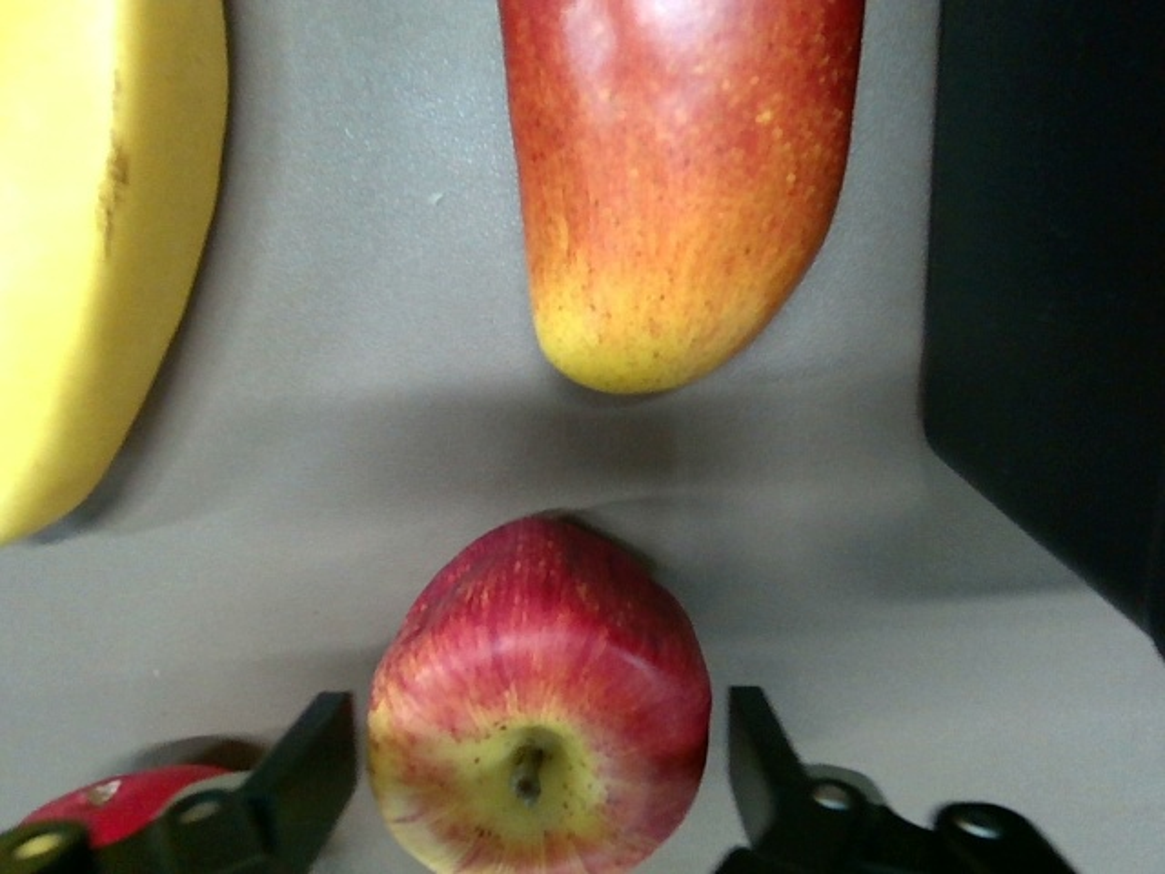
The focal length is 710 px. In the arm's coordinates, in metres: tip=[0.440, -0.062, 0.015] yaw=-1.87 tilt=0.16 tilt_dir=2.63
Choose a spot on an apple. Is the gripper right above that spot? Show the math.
Apple: at (539, 705)
Where the gripper would land: (543, 711)
Offset right in the picture: about 0.004 m
Offset up in the picture: about 0.025 m
Picture right, in the arm's axes = (cos(yaw), sin(yaw)) = (cos(-1.87), sin(-1.87)) = (-0.295, -0.956)
Picture up, in the arm's axes = (-sin(yaw), cos(yaw)) = (0.956, -0.295)
Move = offset right * picture right + offset up * picture up = 0.004 * (-0.295, -0.956) + 0.025 * (0.956, -0.295) = (0.023, -0.011) m
New position = tip + move = (0.440, -0.062) + (0.023, -0.011) = (0.463, -0.073) m
Length of the move = sqrt(0.023^2 + (-0.011)^2) = 0.025 m
Lined up (within 0.02 m)? 0.025 >= 0.02, so no
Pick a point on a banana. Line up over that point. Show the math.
Banana: at (111, 82)
Where the gripper would land: (543, 711)
Offset right in the picture: about -0.072 m
Offset up in the picture: about 0.135 m
Picture right, in the arm's axes = (cos(yaw), sin(yaw)) = (cos(-1.87), sin(-1.87)) = (-0.295, -0.956)
Picture up, in the arm's axes = (-sin(yaw), cos(yaw)) = (0.956, -0.295)
Move = offset right * picture right + offset up * picture up = -0.072 * (-0.295, -0.956) + 0.135 * (0.956, -0.295) = (0.150, 0.029) m
New position = tip + move = (0.440, -0.062) + (0.150, 0.029) = (0.590, -0.033) m
Length of the move = sqrt(0.150^2 + 0.029^2) = 0.153 m
Lined up to begin with (within 0.02 m)? 0.153 >= 0.02, so no
